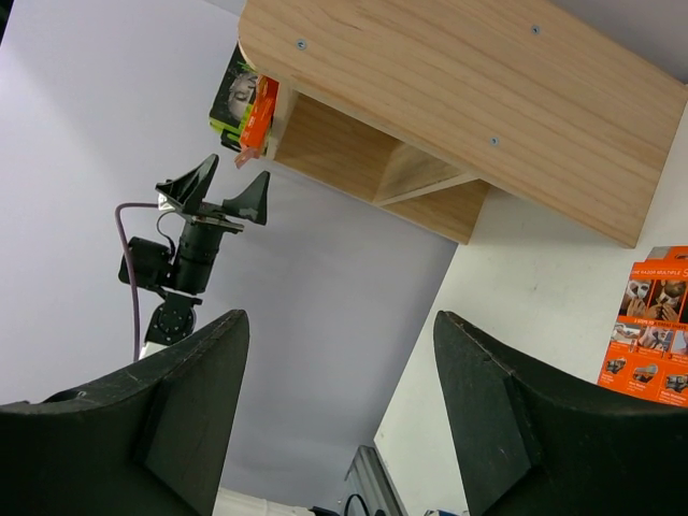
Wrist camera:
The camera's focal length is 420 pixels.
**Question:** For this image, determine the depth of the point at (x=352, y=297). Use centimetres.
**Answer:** 90 centimetres

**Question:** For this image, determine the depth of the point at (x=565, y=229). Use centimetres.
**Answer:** 59 centimetres

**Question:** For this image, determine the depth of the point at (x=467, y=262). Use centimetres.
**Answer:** 82 centimetres

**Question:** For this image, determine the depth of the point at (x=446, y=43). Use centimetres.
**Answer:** 42 centimetres

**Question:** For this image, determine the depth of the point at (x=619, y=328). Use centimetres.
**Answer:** 42 centimetres

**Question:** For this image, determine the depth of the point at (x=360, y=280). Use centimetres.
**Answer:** 90 centimetres

